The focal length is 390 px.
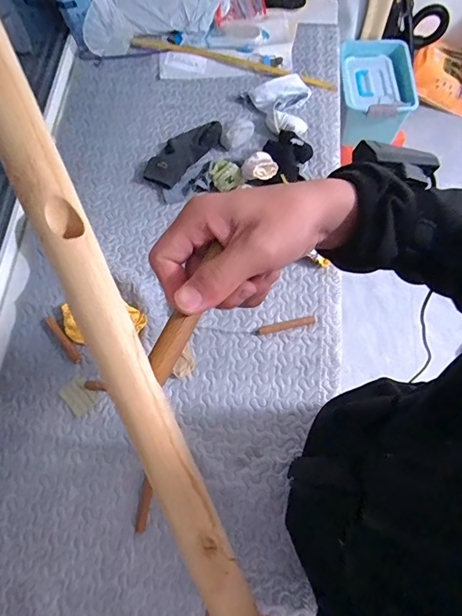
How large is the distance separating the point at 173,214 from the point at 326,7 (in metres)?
0.815

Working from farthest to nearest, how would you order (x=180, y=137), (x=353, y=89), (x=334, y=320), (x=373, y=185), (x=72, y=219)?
(x=353, y=89)
(x=180, y=137)
(x=334, y=320)
(x=373, y=185)
(x=72, y=219)

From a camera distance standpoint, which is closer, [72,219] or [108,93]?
[72,219]

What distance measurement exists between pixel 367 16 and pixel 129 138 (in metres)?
0.831

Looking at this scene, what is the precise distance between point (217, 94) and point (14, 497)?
3.379 ft

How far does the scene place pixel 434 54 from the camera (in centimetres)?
170.8

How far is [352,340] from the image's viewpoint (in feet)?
4.569

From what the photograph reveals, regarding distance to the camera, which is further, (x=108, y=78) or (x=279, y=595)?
(x=108, y=78)

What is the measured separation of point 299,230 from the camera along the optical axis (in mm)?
258

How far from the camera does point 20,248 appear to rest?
2.988 feet

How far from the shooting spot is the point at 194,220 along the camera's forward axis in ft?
0.847

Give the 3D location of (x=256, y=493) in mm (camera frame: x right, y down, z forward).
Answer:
(47, 338, 687)

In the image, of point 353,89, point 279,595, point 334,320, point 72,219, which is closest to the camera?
point 72,219

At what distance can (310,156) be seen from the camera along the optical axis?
3.125ft

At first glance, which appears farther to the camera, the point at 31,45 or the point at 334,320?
the point at 31,45

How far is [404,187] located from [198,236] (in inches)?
6.14

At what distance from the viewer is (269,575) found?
63.6 cm

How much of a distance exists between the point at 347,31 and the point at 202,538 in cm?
146.8

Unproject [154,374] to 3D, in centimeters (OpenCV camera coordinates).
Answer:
(-4.6, 4.1, 24.1)

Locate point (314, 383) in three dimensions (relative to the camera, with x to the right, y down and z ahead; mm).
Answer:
(169, 153, 759)

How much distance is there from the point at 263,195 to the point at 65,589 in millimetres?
738

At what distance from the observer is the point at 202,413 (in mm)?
748

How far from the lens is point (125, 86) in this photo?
42.69 inches
